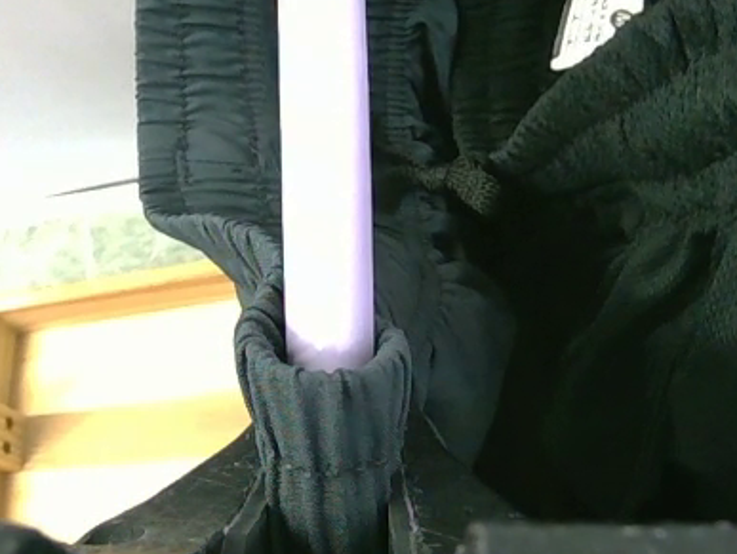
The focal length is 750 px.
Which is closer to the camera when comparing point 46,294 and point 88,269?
point 46,294

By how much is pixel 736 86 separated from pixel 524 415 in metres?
0.119

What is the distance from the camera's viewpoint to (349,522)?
0.091 meters

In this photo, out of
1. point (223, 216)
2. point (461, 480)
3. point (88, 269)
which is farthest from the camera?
point (88, 269)

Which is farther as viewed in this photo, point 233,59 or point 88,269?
point 88,269

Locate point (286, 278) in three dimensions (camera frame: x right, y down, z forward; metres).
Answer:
(-0.011, 0.000, 0.101)

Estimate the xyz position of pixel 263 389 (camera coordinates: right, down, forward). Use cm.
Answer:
(-1.3, 1.4, 9.0)

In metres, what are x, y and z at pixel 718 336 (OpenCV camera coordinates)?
(0.071, 0.012, 0.151)

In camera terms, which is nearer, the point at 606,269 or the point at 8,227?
the point at 606,269

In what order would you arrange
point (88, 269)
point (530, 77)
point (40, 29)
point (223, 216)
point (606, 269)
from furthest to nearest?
1. point (88, 269)
2. point (40, 29)
3. point (530, 77)
4. point (606, 269)
5. point (223, 216)

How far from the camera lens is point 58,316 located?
2.135ft

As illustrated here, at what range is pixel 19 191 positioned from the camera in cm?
74.6

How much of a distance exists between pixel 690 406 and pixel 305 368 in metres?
0.102

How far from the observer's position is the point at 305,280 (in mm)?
100

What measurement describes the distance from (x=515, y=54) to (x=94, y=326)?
0.499 m

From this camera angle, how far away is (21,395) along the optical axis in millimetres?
637

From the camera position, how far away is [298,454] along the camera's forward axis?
0.090 m

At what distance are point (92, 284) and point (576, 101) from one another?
0.537 meters

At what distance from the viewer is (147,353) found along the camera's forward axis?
25.20 inches

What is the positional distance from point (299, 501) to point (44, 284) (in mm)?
675

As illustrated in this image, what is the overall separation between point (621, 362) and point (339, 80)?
0.123 m

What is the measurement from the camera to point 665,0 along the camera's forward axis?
13.9 cm

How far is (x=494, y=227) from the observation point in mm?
229
